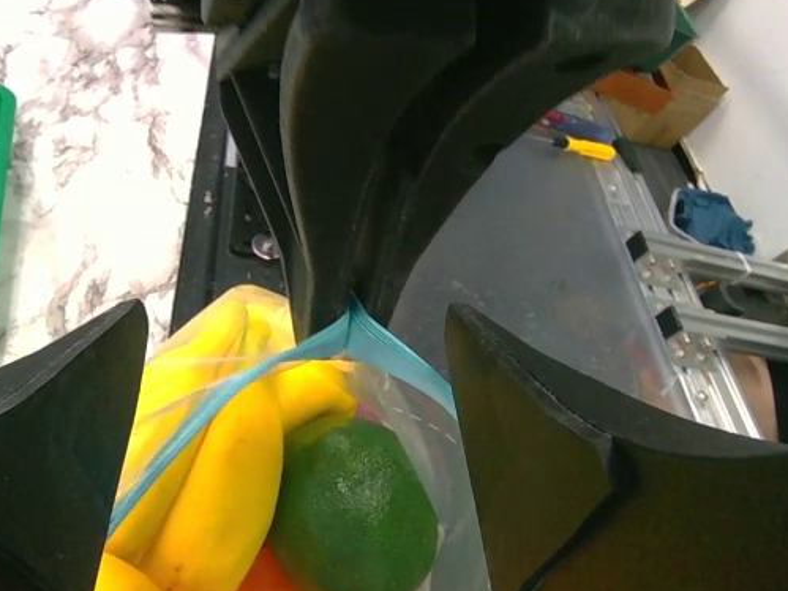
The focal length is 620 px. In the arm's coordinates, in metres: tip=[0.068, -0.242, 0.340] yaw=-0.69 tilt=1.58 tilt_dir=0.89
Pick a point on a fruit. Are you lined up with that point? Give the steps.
Fruit: pixel (354, 527)
Where the gripper would land if lowered straight down: (294, 316)
Offset right in the picture ≈ 0.046 m
Offset up in the picture ≈ -0.020 m
Picture right, in the arm's axes = (cos(yaw), sin(yaw)) = (cos(-0.69), sin(-0.69)) = (0.771, -0.637)
Picture up, in the arm's axes = (-sin(yaw), cos(yaw)) = (0.637, 0.771)
Move = offset right × picture right + offset up × picture up = 0.046 × (0.771, -0.637) + (-0.020) × (0.637, 0.771) = (0.023, -0.045) m
Target = tip + move = (0.068, -0.242) + (0.023, -0.045) = (0.091, -0.287) m
Distance to move = √(0.023² + (-0.045)²) = 0.051 m
Lined up (within 0.02 m)? 0.051 ≥ 0.02, so no
